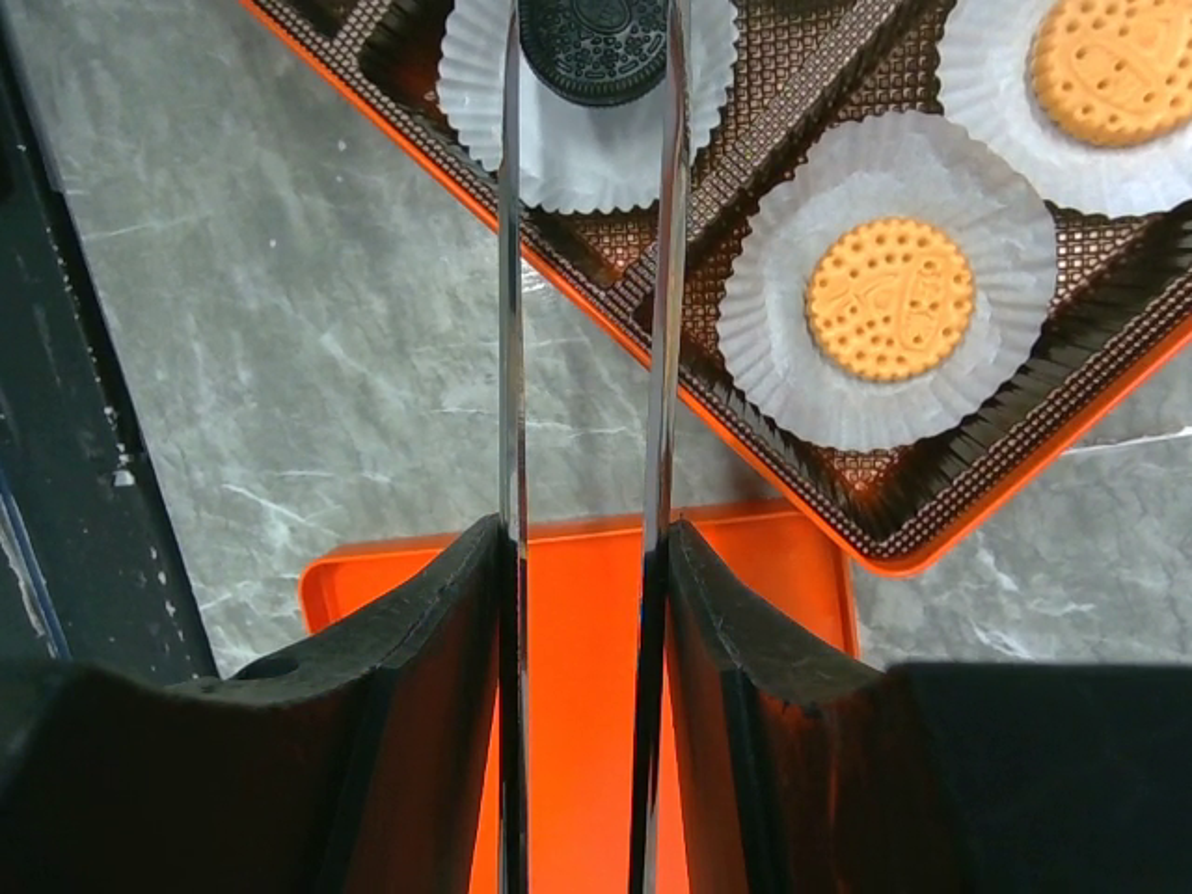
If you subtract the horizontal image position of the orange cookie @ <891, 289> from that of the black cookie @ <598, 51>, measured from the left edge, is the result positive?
No.
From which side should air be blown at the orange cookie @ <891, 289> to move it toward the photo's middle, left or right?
Right.
